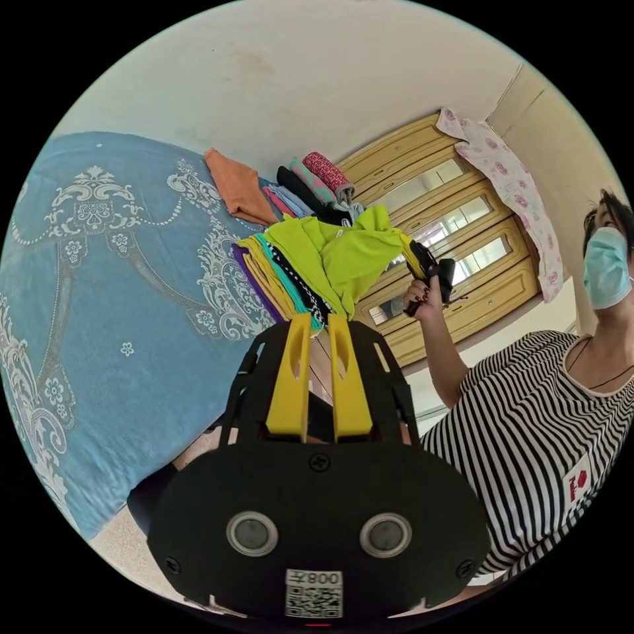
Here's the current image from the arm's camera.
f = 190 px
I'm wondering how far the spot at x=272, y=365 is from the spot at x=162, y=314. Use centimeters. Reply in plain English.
distance from the spot at x=162, y=314 to the spot at x=272, y=365 is roughly 29.3 cm
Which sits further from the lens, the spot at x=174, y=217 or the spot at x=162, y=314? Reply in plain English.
Depth comparison of the spot at x=162, y=314 and the spot at x=174, y=217: the farther is the spot at x=174, y=217.
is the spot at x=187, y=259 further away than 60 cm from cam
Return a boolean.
false
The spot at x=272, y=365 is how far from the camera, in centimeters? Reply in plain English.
The camera is separated from the spot at x=272, y=365 by 8.4 cm.
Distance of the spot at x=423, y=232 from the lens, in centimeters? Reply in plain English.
Seen from the camera, the spot at x=423, y=232 lies at a depth of 110.3 cm.
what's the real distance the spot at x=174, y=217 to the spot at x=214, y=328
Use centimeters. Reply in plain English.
Going straight from the spot at x=174, y=217 to the spot at x=214, y=328 covers 30.9 cm.
